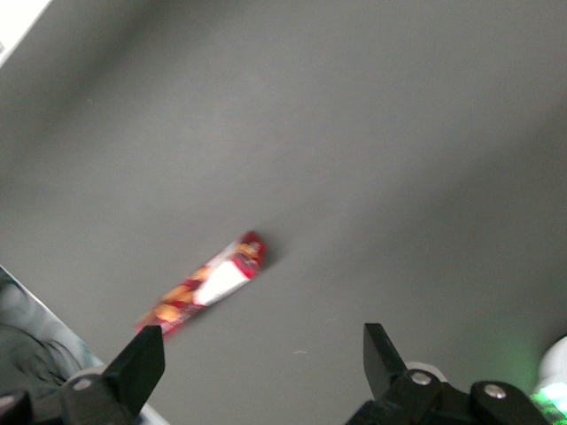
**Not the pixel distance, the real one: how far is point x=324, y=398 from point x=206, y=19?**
67.4 cm.

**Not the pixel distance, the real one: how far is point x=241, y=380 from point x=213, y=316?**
13.7 cm.

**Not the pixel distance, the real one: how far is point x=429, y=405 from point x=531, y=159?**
55.1 cm.

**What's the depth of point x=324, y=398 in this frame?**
63.3 cm.

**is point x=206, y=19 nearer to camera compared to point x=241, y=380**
Yes.

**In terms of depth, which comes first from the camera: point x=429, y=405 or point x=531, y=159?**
Point x=429, y=405.

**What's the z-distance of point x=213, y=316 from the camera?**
61.8 cm.

